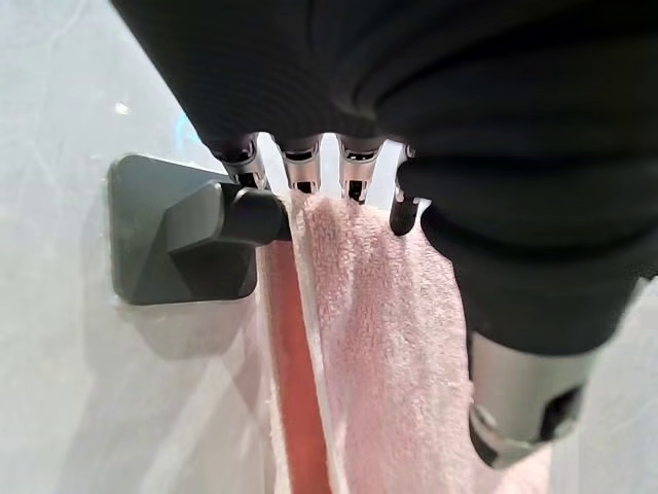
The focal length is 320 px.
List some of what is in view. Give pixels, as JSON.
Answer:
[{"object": "towel", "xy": [381, 339]}]

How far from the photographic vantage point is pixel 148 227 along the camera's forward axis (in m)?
0.173

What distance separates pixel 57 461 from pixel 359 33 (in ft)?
0.661

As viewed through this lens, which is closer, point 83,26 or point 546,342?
point 546,342

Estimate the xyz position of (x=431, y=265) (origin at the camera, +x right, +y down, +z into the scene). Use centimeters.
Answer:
(6.3, -0.1, 21.3)

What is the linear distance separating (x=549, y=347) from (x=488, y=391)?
2.3 centimetres

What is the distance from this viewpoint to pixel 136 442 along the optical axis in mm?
164

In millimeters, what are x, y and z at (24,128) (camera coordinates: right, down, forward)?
(-138, -61, 140)

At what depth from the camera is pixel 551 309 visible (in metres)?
0.064

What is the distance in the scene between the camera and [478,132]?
5.4cm

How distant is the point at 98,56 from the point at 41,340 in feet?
0.458

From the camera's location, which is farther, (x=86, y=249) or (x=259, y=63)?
(x=86, y=249)

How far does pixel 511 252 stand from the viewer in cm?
6.1

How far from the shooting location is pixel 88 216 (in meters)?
0.156

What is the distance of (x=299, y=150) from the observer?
147 millimetres

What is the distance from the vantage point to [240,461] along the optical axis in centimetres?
19.9

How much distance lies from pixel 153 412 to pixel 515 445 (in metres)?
0.169

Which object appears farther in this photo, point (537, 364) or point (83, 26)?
point (83, 26)
